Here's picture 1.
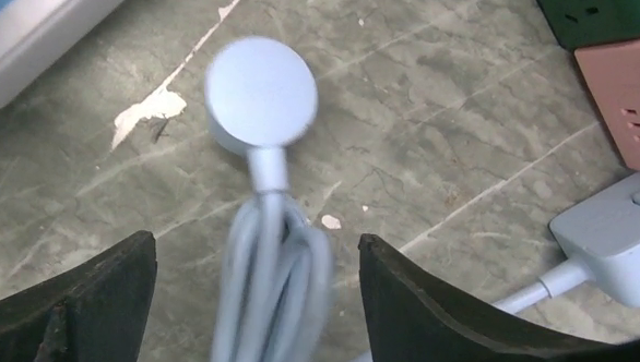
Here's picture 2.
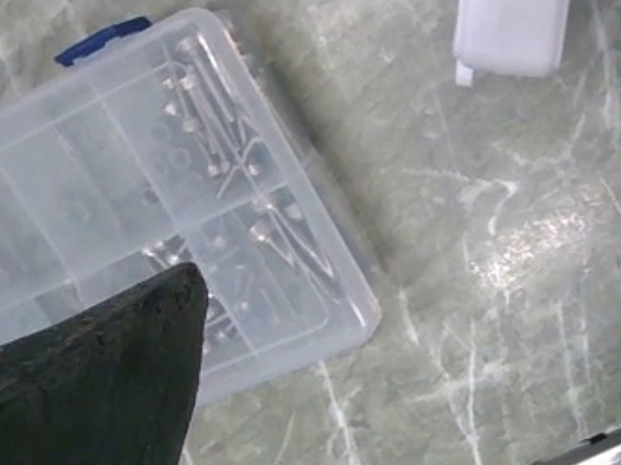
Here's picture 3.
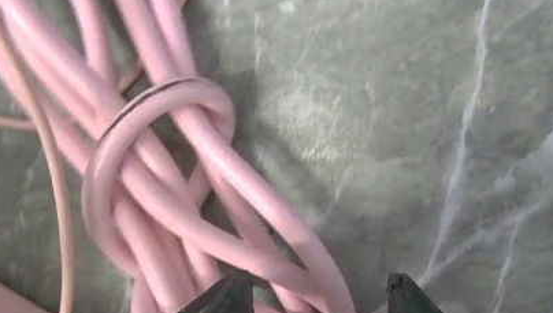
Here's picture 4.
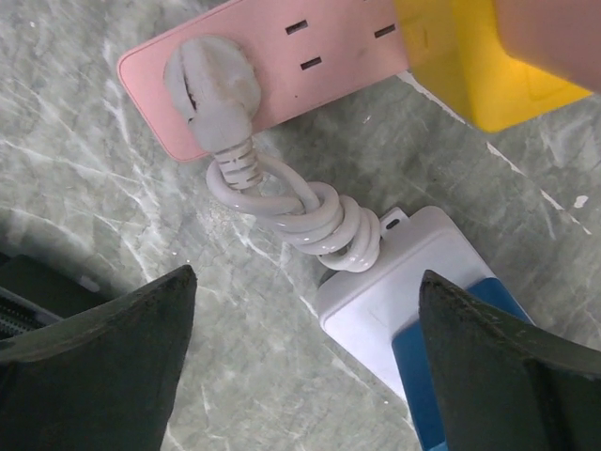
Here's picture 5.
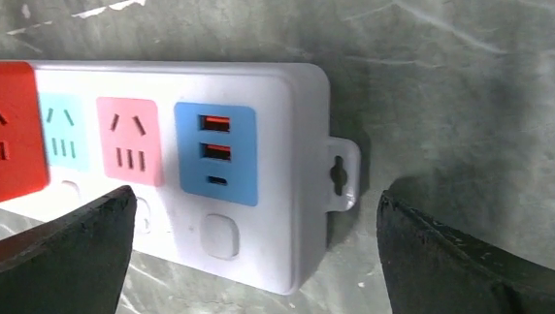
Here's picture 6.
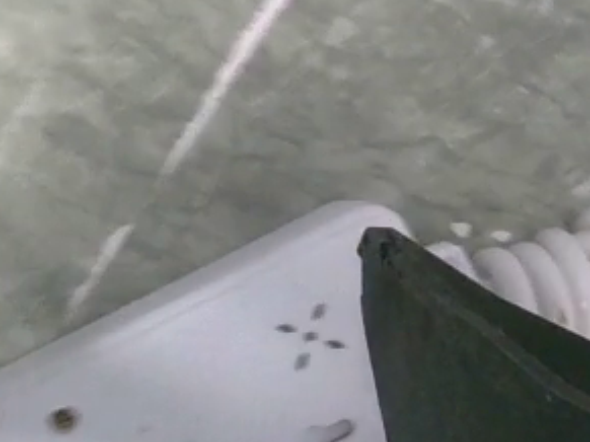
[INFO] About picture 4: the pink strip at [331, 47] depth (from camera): 140 mm
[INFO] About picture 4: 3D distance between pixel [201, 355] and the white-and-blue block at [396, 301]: 123 mm
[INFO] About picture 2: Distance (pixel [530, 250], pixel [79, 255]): 176 mm
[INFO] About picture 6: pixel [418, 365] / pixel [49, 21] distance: 124 mm
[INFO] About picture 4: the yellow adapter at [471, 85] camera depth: 93 mm
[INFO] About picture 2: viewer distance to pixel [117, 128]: 305 mm
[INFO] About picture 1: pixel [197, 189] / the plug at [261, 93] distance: 52 mm
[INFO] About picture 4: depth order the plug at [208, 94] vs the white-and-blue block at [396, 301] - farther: the white-and-blue block
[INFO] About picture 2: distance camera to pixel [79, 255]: 337 mm
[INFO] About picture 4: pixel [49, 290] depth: 196 mm
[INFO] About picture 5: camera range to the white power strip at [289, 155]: 133 mm
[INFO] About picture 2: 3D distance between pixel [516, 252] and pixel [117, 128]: 158 mm
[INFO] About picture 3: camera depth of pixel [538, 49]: 154 mm
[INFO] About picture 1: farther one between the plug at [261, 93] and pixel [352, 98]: pixel [352, 98]
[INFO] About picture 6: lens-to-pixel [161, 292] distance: 204 mm
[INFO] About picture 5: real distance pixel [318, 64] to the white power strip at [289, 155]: 40 mm
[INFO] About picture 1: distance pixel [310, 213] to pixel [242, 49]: 73 mm
